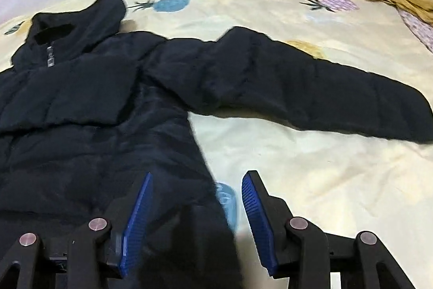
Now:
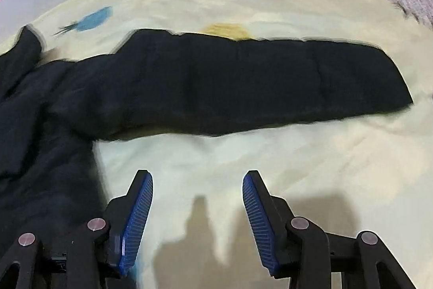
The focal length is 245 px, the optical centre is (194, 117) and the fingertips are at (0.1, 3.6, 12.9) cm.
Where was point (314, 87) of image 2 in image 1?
[374, 110]
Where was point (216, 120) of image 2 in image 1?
[302, 117]
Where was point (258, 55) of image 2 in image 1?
[333, 74]
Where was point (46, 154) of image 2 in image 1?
[145, 112]
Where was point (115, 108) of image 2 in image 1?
[226, 88]
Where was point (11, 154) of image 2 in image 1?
[103, 104]
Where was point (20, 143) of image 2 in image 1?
[116, 97]
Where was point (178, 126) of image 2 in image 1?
[272, 116]
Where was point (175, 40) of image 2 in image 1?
[272, 44]
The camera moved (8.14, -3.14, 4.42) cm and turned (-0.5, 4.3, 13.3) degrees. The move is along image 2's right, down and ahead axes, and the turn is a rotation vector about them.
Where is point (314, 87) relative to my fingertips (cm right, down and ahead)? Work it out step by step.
Match in image 1: (374, 110)
Lens distortion: too large to triangulate
Depth ≈ 22.6 cm
Right of the camera ≈ 12.2 cm
Down from the camera ≈ -3.0 cm
From the fingertips = (right, down, depth) − fingertips = (12.2, -3.0, 22.6) − (0.1, 3.6, 12.9) = (12.1, -6.6, 9.7) cm
Would the fingertips close on that exact spot? no
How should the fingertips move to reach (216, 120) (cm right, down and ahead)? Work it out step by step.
Match in image 1: (302, 117)
Lens distortion: too large to triangulate
Depth ≈ 22.6 cm
Right of the camera = (x − centre x) × depth / focal length = (216 − 194) × 22.6 / 245 = 2.0 cm
Down from the camera = (y − centre y) × depth / focal length = (120 − 117) × 22.6 / 245 = 0.3 cm
From the fingertips = (right, down, depth) − fingertips = (2.0, 0.3, 22.6) − (0.1, 3.6, 12.9) = (1.9, -3.3, 9.7) cm
Would the fingertips close on that exact spot? no
